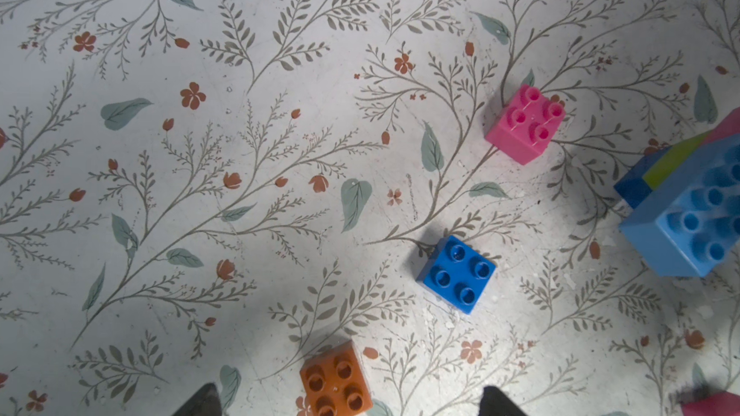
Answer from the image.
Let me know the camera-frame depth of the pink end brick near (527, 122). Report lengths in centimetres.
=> About 17.4 centimetres.
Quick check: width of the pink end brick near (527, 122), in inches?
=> About 1.3 inches, judging by the image.
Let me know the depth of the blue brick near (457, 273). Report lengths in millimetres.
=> I'd estimate 163 millimetres.
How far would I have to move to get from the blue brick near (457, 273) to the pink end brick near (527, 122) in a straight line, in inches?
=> 3.8 inches or so.
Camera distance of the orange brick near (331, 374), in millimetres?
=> Roughly 155 millimetres from the viewpoint.
